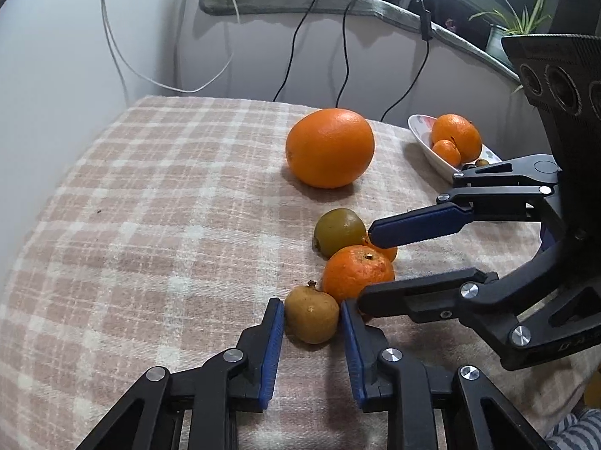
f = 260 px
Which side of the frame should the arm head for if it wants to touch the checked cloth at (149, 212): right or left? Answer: Left.
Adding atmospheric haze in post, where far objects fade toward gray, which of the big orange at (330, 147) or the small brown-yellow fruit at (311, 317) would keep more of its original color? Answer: The small brown-yellow fruit.
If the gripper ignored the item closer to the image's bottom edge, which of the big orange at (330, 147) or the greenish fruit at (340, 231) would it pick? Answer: The big orange.
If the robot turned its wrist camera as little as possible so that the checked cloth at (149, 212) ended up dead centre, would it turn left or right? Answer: Left.
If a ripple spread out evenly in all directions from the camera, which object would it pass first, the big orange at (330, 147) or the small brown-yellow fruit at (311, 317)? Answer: The small brown-yellow fruit.
